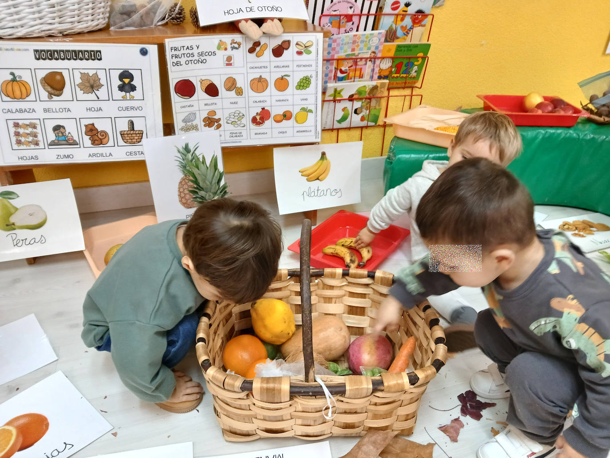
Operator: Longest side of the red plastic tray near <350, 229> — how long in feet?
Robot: Approximately 1.1 ft.
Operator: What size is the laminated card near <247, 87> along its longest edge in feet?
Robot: Approximately 1.3 ft.
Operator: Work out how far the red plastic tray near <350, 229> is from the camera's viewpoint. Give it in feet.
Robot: Approximately 5.6 ft.
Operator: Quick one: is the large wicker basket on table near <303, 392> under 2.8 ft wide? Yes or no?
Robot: Yes.
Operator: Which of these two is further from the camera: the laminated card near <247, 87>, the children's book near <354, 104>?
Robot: The children's book.
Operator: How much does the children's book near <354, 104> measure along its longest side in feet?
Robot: Approximately 0.7 ft.
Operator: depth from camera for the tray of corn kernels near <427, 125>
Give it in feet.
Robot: Approximately 5.4 ft.
